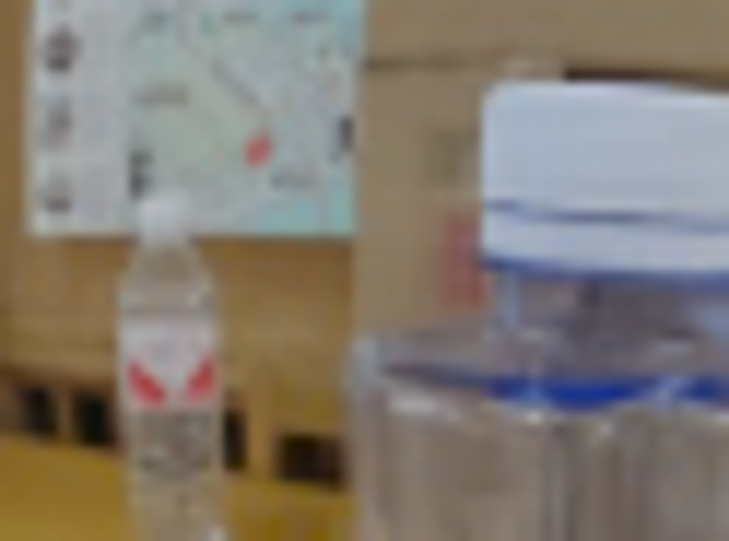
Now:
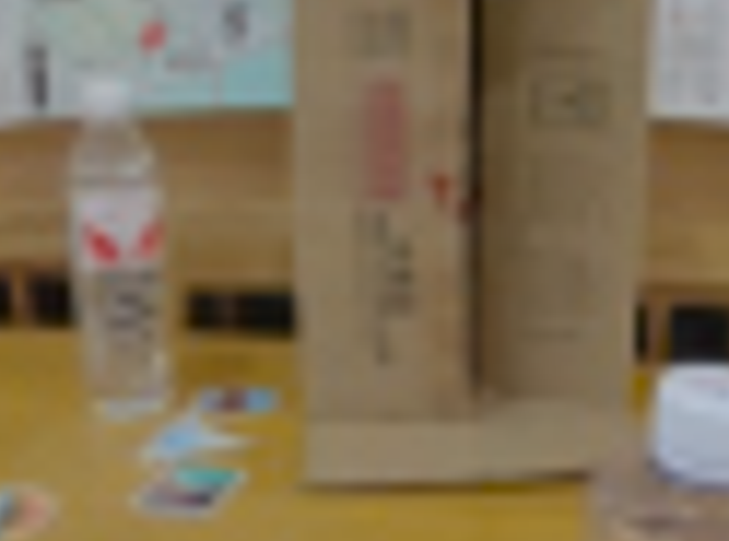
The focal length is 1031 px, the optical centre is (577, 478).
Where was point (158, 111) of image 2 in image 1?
[259, 232]
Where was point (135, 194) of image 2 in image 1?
[191, 327]
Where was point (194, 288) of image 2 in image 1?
[287, 434]
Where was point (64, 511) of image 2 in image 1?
out of view
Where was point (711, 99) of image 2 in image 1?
out of view
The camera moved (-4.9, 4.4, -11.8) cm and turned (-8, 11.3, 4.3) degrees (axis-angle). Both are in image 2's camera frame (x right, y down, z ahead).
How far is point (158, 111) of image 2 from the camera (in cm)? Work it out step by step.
In image 1: (259, 232)
Lens distortion: too large to triangulate
Depth ≈ 78.3 cm
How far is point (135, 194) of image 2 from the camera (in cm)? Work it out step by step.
In image 1: (191, 327)
Lens distortion: too large to triangulate
Depth ≈ 59.8 cm
